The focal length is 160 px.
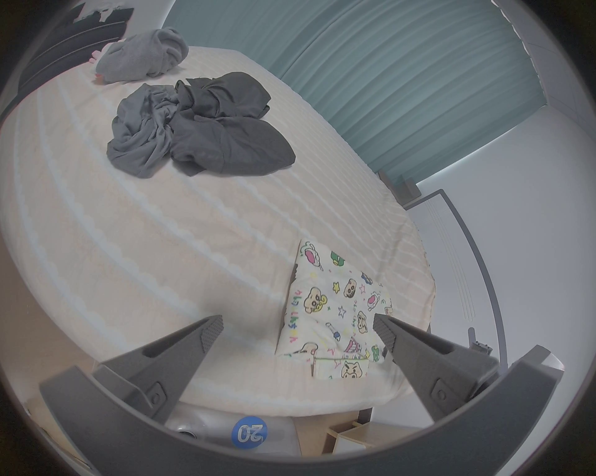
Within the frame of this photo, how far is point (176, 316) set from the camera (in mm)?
151

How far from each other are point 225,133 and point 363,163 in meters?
1.14

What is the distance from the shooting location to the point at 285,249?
29.9 centimetres

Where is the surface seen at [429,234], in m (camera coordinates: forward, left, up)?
(1.051, -1.047, 0.025)

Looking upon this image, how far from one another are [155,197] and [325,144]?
764 mm

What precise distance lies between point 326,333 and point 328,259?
0.477 ft

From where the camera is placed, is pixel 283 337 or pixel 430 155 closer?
pixel 283 337

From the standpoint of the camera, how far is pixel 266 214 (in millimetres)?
304

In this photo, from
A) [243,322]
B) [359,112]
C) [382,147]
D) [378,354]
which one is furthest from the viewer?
[382,147]

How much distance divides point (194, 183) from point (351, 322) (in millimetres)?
392

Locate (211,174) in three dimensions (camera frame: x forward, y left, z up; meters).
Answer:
(0.257, 0.154, 0.114)

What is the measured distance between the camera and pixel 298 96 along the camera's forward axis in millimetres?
883

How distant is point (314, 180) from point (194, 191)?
354mm

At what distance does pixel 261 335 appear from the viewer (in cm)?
20.6

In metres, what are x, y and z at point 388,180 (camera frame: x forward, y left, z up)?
(1.521, -0.974, 0.610)

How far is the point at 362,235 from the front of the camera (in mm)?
546

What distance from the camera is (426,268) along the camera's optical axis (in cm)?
73.0

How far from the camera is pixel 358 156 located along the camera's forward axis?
111.5 centimetres

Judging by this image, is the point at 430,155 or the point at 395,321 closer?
the point at 395,321

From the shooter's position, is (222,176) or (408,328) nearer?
(408,328)

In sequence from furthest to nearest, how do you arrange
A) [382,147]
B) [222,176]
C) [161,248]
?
[382,147] → [222,176] → [161,248]

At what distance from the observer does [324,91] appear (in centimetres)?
105.8

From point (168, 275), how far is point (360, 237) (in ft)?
1.72
